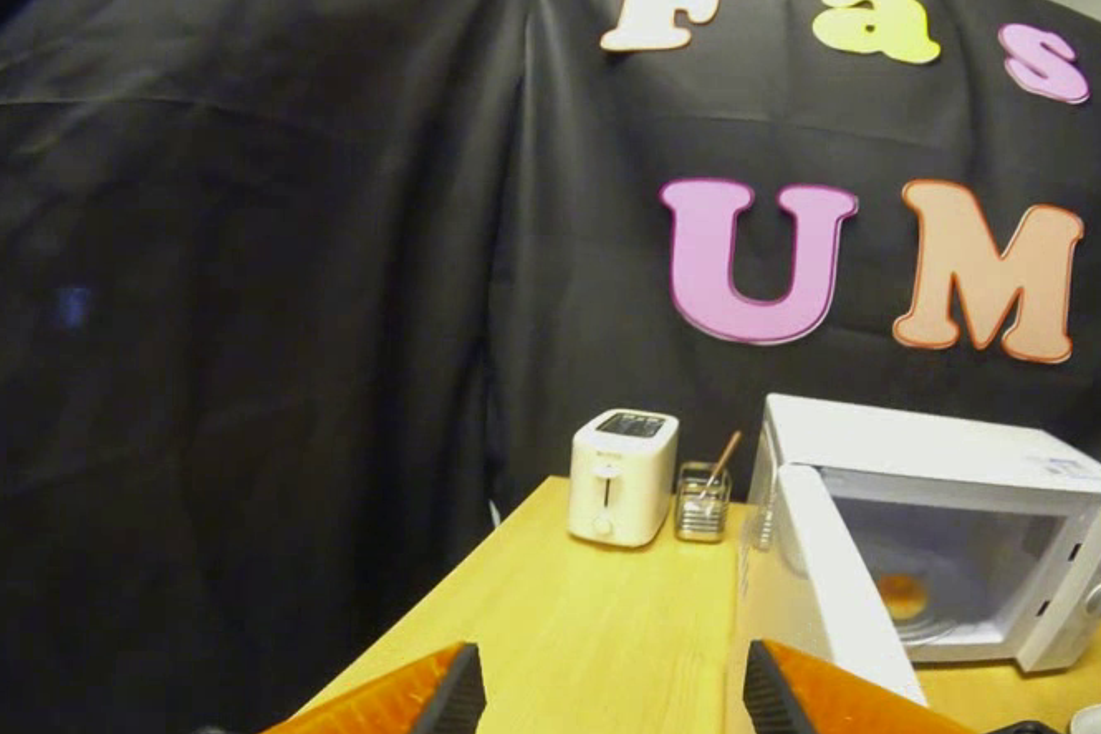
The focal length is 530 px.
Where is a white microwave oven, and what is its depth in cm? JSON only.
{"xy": [962, 476], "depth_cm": 36.2}
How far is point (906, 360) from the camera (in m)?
0.75
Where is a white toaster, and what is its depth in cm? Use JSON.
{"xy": [621, 476], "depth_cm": 64.4}
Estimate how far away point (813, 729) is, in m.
0.09
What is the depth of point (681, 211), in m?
0.80
